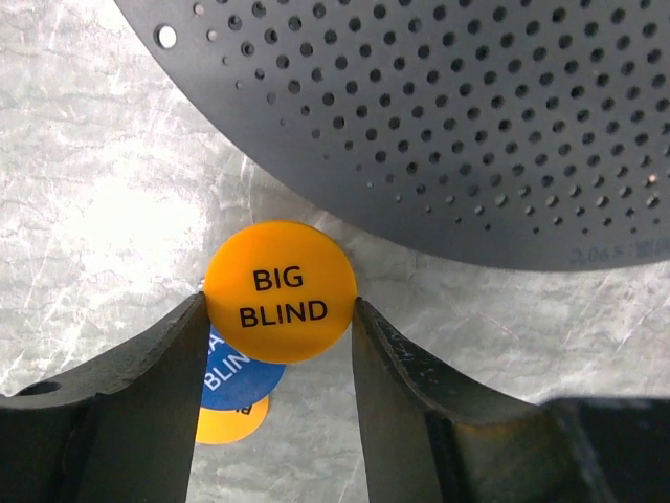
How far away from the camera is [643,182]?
0.311 feet

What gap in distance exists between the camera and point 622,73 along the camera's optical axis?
86mm

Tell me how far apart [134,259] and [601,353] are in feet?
0.619

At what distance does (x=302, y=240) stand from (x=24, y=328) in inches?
4.71

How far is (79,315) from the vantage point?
0.167 metres

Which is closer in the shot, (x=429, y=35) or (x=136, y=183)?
(x=429, y=35)

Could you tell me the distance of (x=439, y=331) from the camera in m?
0.182

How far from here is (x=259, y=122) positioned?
0.082 m

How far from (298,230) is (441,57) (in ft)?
0.232

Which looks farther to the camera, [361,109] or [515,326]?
[515,326]

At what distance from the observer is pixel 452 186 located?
0.294ft

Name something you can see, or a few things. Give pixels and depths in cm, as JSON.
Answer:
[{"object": "orange BIG BLIND disc", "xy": [281, 292], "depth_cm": 14.3}]

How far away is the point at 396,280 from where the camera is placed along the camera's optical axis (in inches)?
6.76

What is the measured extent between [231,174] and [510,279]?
110 millimetres

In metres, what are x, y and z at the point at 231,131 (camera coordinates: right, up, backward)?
(-0.019, 0.022, -0.082)

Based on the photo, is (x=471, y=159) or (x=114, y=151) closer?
(x=471, y=159)

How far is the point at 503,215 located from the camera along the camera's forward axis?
0.093 metres

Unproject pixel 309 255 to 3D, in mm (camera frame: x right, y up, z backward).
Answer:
(-8, -1, -140)
